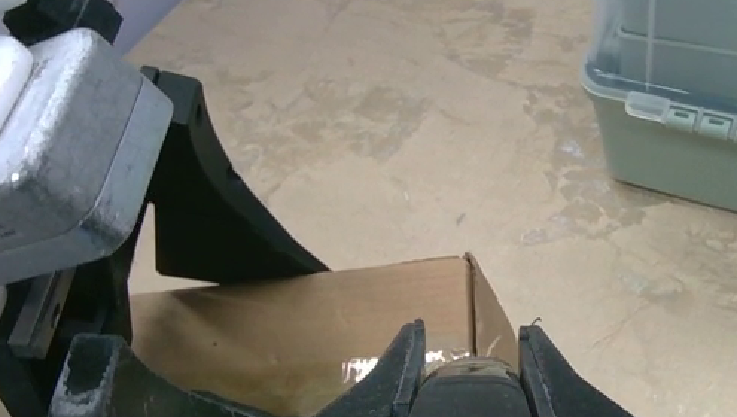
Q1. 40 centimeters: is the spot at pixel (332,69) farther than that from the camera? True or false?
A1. true

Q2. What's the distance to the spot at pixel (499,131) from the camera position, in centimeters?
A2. 53.9

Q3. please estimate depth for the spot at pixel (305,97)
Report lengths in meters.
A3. 0.643

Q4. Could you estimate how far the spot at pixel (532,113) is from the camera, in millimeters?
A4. 541

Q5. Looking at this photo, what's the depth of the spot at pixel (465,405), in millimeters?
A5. 92

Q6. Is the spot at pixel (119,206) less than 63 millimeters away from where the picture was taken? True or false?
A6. false

